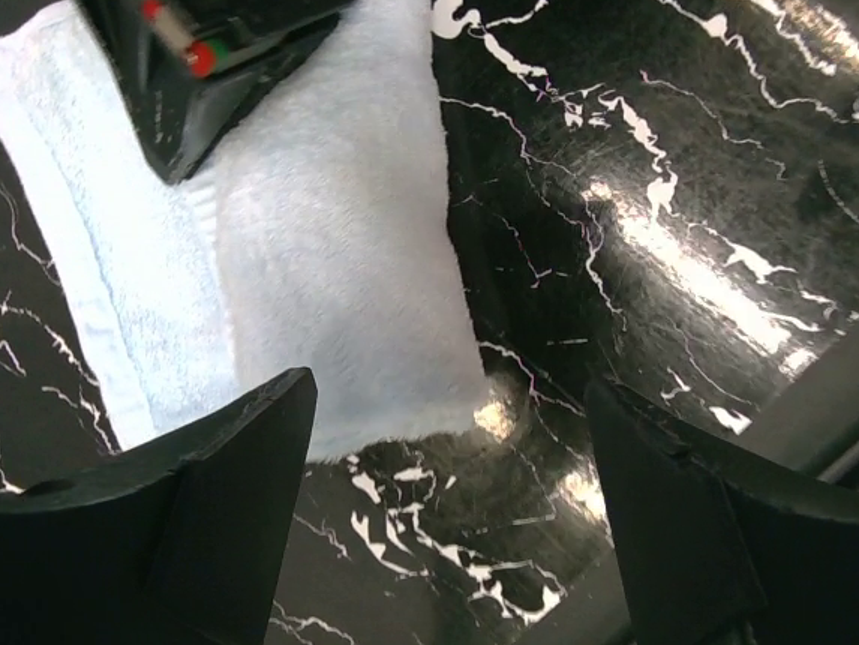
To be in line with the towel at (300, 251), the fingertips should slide 46 mm left.
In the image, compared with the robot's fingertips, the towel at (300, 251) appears higher.
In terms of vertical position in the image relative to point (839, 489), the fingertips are further up.
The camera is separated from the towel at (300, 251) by 178 mm.
